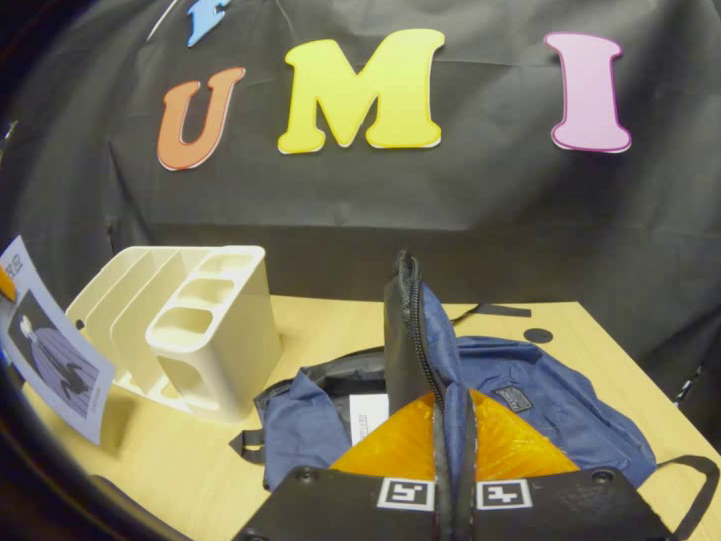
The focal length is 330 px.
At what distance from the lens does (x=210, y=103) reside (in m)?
0.69

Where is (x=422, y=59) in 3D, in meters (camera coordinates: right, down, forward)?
(0.087, -0.475, 0.524)

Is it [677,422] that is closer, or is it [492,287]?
[677,422]

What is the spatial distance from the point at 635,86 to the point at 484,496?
730mm

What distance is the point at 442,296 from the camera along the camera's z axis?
688 millimetres

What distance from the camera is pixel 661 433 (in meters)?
0.22

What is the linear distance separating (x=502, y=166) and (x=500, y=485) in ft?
1.95

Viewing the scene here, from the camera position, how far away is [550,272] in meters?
0.59

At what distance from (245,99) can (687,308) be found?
1202 millimetres

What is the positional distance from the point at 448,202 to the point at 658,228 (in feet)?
1.47

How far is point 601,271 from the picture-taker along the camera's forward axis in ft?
1.79

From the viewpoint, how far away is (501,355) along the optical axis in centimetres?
41.0

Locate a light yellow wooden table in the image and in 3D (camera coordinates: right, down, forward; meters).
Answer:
(616, 356), at (0.415, 0.166, 0.409)

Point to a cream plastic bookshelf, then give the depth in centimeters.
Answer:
(185,327), 40.1 centimeters

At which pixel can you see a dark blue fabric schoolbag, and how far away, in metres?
(545, 408), 0.294 metres

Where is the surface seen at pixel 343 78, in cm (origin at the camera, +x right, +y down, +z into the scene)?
(-6.5, -45.3, 59.0)

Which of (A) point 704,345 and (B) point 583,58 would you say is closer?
(B) point 583,58

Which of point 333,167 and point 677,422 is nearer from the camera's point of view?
point 677,422

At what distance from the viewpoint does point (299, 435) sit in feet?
1.01

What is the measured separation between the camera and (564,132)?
1.502 feet
